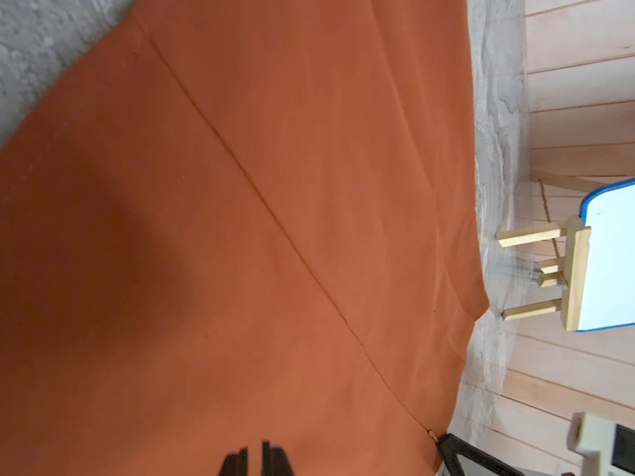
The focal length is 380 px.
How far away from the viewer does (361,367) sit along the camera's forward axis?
230mm

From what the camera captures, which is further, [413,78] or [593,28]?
[593,28]

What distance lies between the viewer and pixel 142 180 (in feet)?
0.33

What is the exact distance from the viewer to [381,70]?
19.6 centimetres

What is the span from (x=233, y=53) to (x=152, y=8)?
0.03m

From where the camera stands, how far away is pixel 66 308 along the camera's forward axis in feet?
0.29

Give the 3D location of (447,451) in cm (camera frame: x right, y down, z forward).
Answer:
(10.7, 17.0, 33.5)

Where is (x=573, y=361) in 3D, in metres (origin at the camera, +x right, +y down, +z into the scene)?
(0.467, 0.219, 0.786)

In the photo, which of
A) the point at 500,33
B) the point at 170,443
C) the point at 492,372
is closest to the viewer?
the point at 170,443

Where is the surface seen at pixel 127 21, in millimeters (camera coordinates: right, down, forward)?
(-51, -54, 94)

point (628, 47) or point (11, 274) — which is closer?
point (11, 274)

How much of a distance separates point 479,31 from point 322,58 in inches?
9.21

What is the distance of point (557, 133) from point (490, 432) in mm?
482

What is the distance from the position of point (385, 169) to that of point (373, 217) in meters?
0.03

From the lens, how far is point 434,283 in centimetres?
31.2

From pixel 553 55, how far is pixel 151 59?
0.53 metres

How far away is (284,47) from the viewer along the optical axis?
0.451 ft

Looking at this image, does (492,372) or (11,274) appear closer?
(11,274)

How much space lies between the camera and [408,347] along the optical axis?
289 millimetres

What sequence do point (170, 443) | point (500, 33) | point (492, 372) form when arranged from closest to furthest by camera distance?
point (170, 443), point (500, 33), point (492, 372)

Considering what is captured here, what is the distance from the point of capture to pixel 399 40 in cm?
20.6

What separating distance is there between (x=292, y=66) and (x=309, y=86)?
0.041 feet

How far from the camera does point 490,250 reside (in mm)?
493
